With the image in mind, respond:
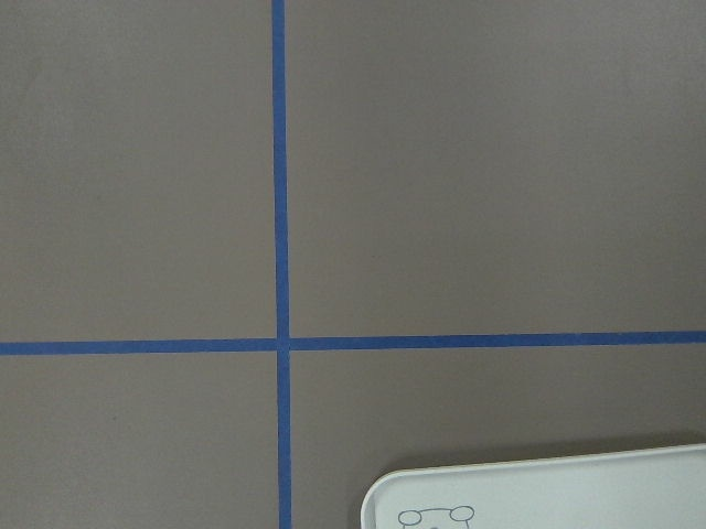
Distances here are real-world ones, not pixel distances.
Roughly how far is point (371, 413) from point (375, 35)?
302 millimetres

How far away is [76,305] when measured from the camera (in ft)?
1.330

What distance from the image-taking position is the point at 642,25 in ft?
1.353

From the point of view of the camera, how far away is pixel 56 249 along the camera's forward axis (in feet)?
1.331

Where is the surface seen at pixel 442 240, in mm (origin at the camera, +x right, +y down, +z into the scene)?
(71, -21, 409)

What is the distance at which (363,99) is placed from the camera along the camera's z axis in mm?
410

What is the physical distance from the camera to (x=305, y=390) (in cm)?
40.7

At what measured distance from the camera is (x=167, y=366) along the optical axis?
1.330 feet

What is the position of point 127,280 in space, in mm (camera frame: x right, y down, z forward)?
(-179, 10, 406)

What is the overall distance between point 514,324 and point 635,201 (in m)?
0.139

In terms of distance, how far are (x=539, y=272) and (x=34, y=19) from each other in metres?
0.452

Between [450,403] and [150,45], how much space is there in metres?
0.372

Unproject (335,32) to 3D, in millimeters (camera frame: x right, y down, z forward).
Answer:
(-14, -188, 410)

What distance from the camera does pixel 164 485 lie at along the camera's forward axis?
1.325 feet

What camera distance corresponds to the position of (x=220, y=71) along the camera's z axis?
40.8cm

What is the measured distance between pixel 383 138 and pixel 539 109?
0.419 ft

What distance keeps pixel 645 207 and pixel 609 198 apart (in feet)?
0.100

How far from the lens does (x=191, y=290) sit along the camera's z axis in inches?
16.00
